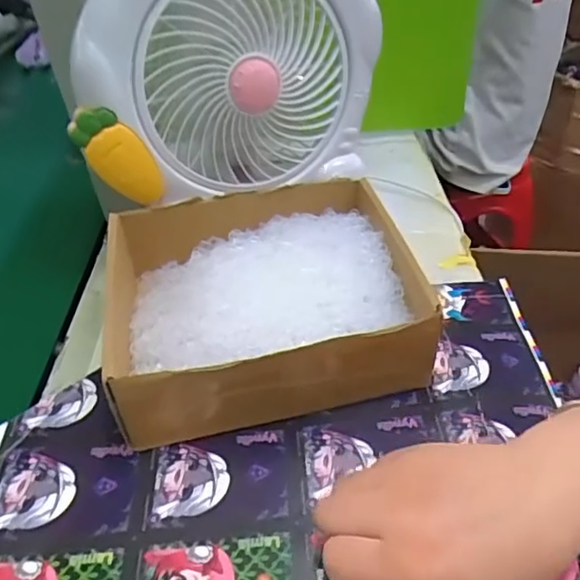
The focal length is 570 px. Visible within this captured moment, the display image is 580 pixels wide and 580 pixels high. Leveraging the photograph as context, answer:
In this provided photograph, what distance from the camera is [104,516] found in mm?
340

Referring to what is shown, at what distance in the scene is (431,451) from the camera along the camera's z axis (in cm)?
30.8

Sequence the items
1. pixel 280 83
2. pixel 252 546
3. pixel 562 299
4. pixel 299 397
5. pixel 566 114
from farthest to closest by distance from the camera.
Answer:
pixel 566 114
pixel 562 299
pixel 280 83
pixel 299 397
pixel 252 546

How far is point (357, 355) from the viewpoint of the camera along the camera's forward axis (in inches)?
13.90

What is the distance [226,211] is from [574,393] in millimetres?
1001

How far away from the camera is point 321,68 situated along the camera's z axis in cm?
49.8

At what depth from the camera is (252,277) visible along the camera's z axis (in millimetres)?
401

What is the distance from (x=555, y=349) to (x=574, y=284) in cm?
20.9

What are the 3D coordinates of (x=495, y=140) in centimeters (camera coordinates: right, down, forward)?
(38.1, -27.7, 102.6)

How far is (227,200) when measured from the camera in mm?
453

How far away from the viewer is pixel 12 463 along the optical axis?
14.26 inches

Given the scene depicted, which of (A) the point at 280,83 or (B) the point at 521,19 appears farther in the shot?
(B) the point at 521,19

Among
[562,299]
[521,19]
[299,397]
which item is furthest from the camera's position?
[562,299]

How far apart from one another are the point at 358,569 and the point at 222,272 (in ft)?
0.701

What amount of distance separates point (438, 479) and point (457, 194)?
895 mm

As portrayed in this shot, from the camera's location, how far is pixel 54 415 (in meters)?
0.389

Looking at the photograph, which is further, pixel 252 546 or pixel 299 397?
pixel 299 397

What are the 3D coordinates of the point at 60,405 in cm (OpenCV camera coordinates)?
(-15.5, 7.8, 39.5)

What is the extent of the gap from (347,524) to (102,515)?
147mm

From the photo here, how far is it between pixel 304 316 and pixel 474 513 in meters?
0.160

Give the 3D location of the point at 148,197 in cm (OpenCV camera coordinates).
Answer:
(-11.7, -7.6, 47.1)

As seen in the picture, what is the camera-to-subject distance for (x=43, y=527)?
1.101 ft
